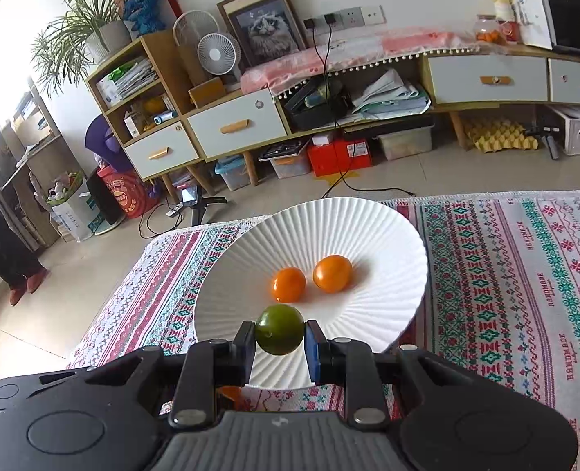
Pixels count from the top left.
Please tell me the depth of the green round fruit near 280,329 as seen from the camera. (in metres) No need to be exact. 0.12 meters, roughly.
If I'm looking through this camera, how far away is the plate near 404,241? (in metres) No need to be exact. 0.24 meters, roughly.
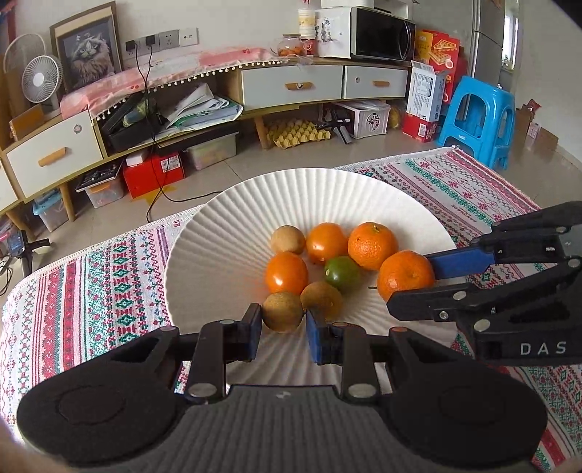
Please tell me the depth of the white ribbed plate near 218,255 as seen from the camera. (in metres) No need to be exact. 0.20 meters, roughly.
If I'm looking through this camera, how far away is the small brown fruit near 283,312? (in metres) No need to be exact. 0.14 meters, roughly.
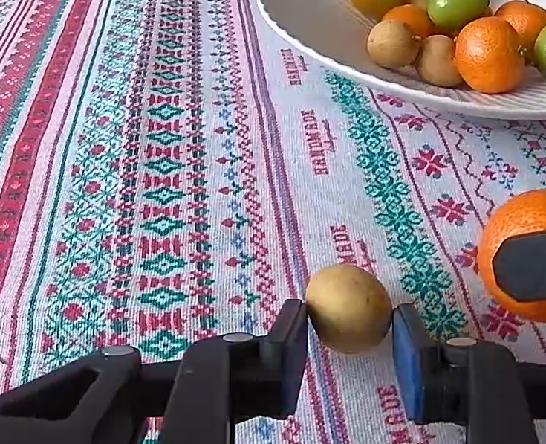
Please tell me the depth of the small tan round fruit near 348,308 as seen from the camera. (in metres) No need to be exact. 0.15 meters, roughly.
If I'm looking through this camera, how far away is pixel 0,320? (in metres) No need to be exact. 0.17 meters, roughly.
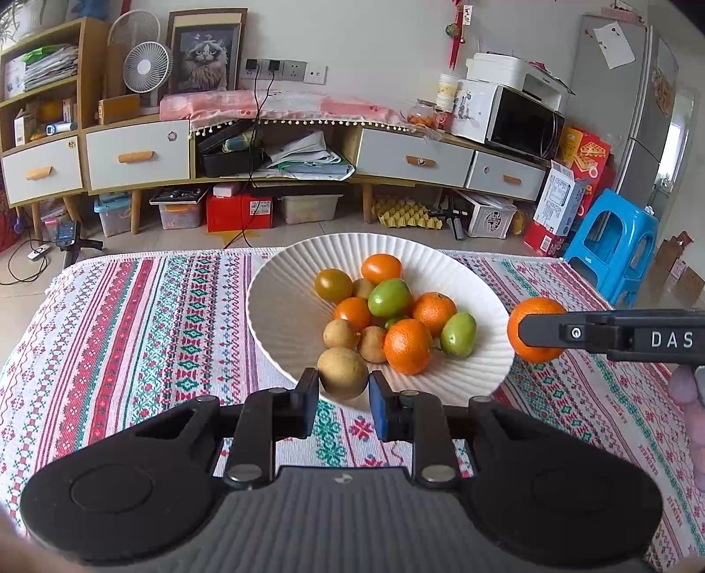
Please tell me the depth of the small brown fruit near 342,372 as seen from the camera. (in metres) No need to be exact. 0.15 meters, roughly.
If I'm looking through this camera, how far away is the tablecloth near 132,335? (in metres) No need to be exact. 0.24 meters, roughly.
